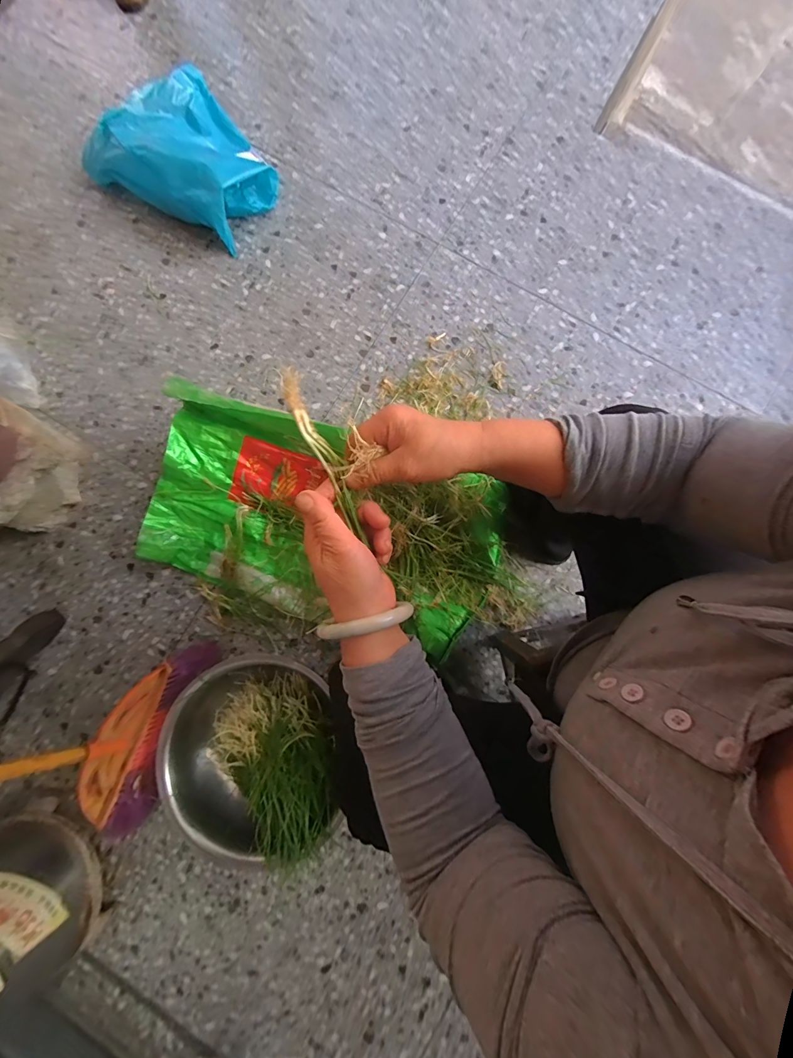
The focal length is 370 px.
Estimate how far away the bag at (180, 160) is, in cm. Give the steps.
Endpoints: (127, 98), (270, 210)
Actual size ≈ 41.1 cm
Size in pixels = sqrt((270 - 127)^2 + (210 - 98)^2) = 182 px
Depth = focal length * actual size / size in pixels = 370 * 41.1 / 182 = 83.6 cm
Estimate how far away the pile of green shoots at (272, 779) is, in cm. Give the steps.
Endpoints: (262, 676), (289, 865)
Actual size ≈ 33.9 cm
Size in pixels = sqrt((289 - 262)^2 + (865 - 676)^2) = 191 px
Depth = focal length * actual size / size in pixels = 370 * 33.9 / 191 = 65.7 cm
